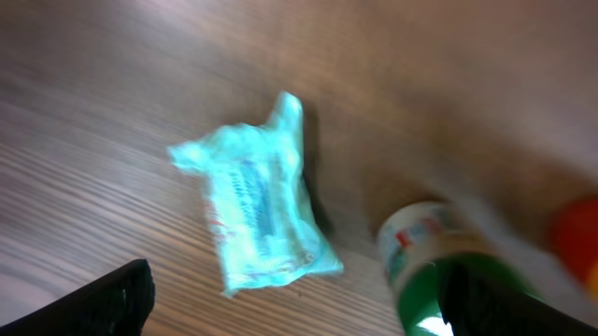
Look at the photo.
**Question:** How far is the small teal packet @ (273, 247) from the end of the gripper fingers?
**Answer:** My estimate: 0.103 m.

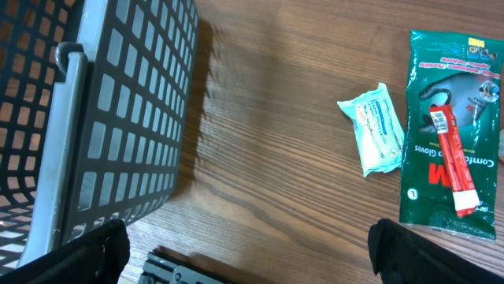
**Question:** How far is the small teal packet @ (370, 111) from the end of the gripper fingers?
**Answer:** My estimate: 0.325 m.

